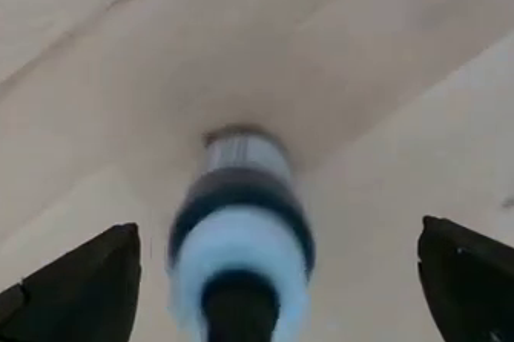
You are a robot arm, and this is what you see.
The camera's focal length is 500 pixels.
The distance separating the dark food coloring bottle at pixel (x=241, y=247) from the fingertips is 0.4 in.
